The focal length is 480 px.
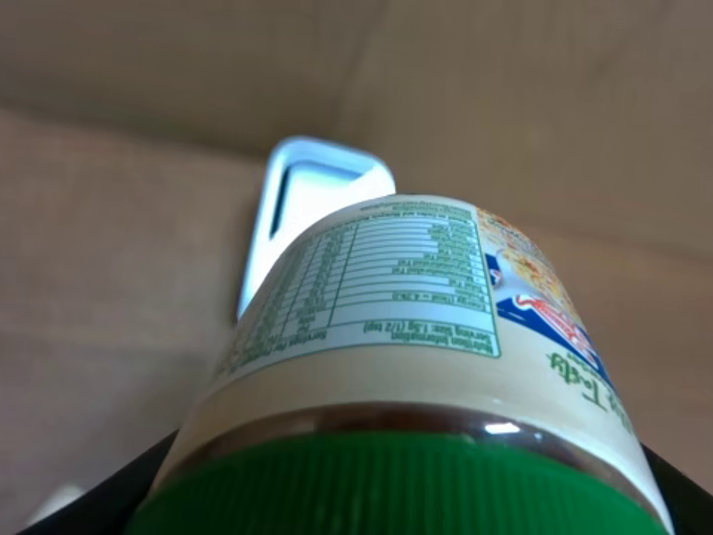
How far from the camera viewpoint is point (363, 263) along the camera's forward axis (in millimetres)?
78

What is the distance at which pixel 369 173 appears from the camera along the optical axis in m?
0.341

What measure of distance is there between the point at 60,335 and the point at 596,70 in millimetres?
390

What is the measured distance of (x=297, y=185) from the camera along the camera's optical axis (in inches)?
12.81

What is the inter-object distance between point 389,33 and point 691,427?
45.6cm

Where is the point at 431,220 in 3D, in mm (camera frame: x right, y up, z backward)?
(14, 9, -88)

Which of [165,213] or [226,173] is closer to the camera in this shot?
[165,213]

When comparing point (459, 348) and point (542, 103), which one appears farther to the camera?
point (542, 103)

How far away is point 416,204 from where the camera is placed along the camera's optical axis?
0.095 m

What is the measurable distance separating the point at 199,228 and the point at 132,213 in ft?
0.159

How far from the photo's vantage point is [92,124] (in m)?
0.392

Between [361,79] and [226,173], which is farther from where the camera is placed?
[226,173]

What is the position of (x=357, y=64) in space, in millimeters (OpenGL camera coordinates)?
(1, 129, -309)

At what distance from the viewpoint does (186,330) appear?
35.8 centimetres

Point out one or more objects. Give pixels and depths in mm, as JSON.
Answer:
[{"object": "jar", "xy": [412, 327], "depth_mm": 63}]

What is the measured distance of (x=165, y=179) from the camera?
0.395 metres

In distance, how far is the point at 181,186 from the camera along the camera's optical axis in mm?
396

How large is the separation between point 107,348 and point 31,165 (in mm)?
150
